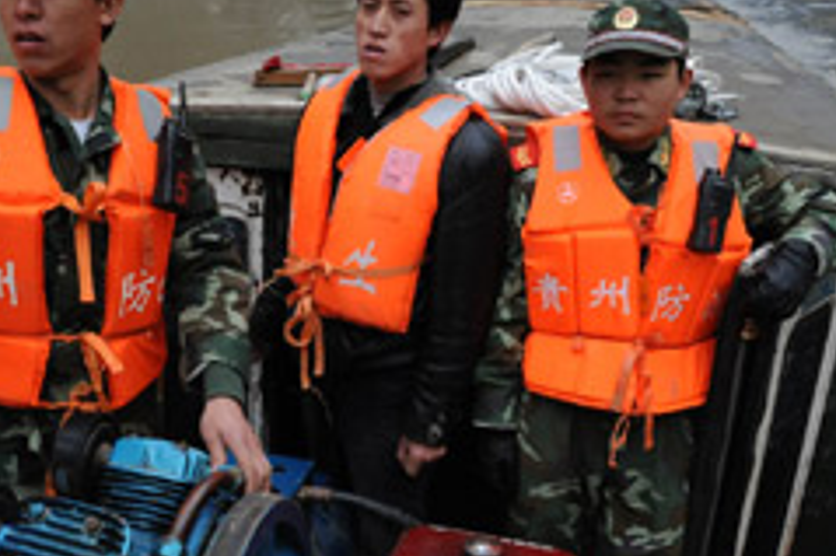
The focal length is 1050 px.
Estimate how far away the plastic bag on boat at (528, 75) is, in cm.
312.5
